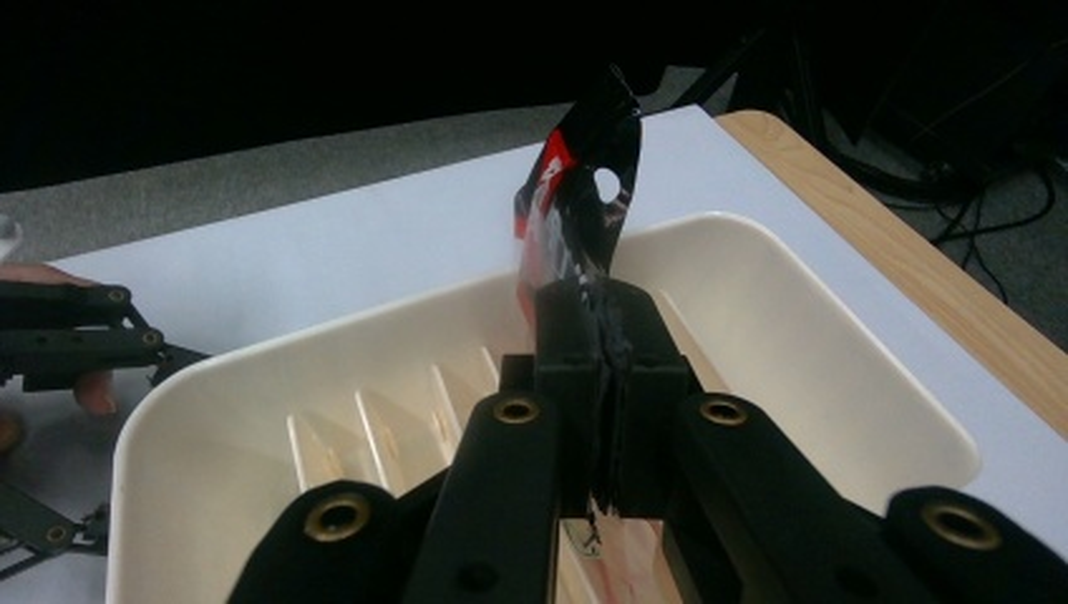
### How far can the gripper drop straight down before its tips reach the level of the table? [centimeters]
~15.0 cm

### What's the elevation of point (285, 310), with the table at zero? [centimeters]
~0.0 cm

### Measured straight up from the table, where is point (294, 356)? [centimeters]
~8.3 cm

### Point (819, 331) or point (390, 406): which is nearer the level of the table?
point (390, 406)

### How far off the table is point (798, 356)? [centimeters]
~6.2 cm

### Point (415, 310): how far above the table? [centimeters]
~8.7 cm

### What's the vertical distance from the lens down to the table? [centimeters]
~24.3 cm

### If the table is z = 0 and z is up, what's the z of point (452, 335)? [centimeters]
~6.8 cm

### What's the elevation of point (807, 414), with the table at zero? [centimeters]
~4.6 cm

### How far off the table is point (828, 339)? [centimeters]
~7.8 cm

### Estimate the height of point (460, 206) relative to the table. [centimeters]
~0.0 cm

